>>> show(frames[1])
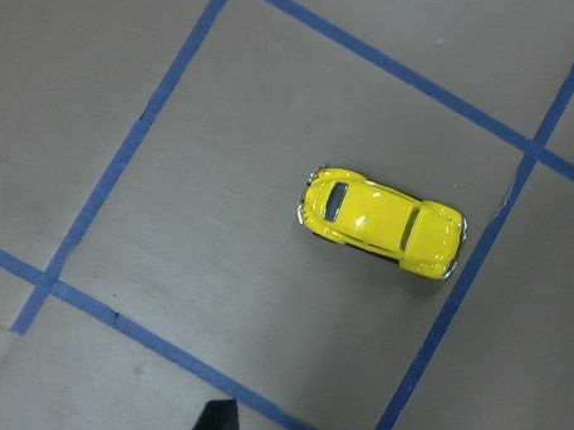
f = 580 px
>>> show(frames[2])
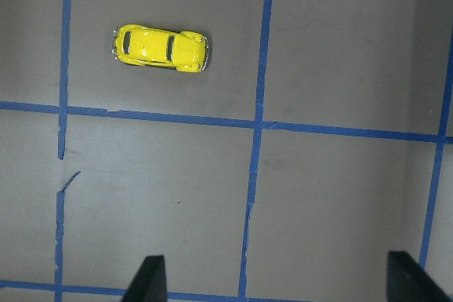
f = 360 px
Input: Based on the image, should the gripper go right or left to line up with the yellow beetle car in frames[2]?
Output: Left.
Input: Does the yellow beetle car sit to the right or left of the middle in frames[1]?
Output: Right.
